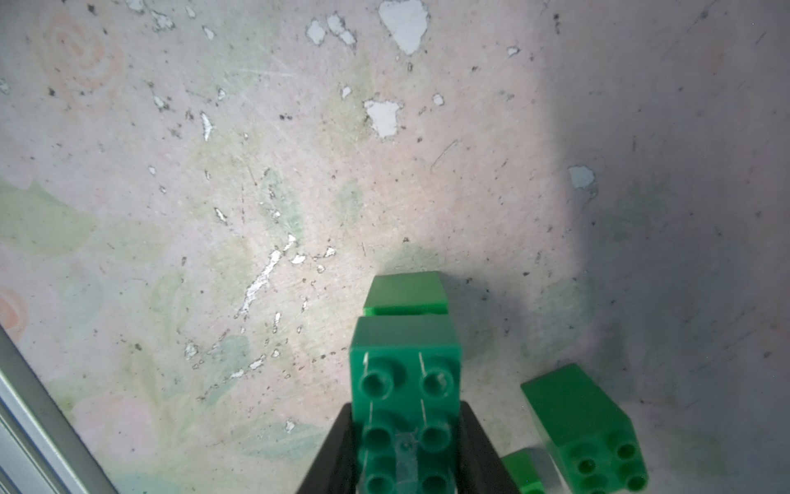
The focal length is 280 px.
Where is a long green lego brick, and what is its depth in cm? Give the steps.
Pixel: (404, 352)
Edges: (352, 404), (459, 404)
Size in the image = 459 − 352 = 107 px
Real size ≈ 3.1 cm
Distance from the camera = focal length × real size / size in the image = 280 × 3.1 / 107 = 8.1 cm
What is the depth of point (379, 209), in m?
0.134
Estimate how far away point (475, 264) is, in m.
0.138
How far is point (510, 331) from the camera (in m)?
0.145
